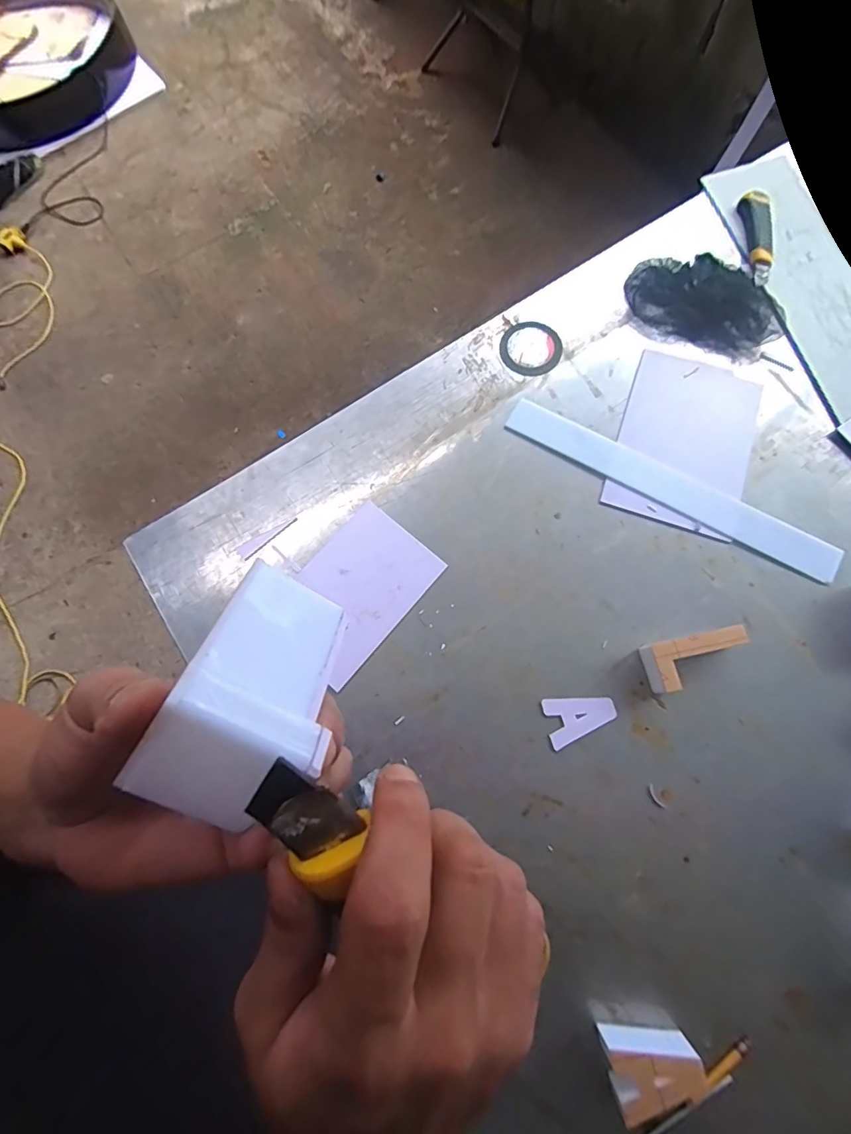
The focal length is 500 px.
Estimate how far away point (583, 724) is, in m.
0.588
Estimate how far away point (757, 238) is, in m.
0.729
